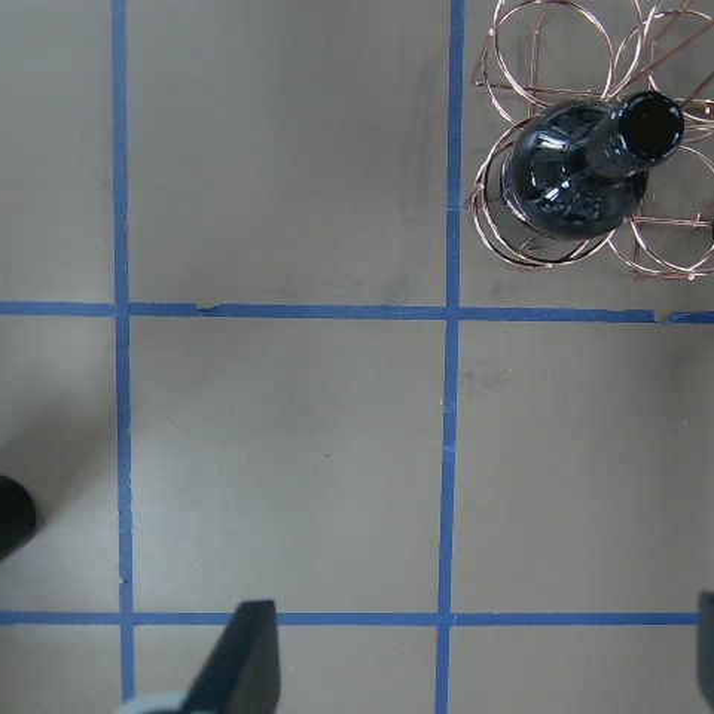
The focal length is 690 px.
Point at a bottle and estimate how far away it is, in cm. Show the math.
Position in the image: (574, 170)
Edges: (534, 120), (644, 191)
Apparent span = sqrt((644 - 534)^2 + (191 - 120)^2) = 131 px
True span: about 6.6 cm
Distance = focal length * true span / apparent span = 690 * 6.6 / 131 = 34.8 cm
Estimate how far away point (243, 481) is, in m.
0.525
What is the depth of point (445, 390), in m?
0.524
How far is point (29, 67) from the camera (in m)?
0.490
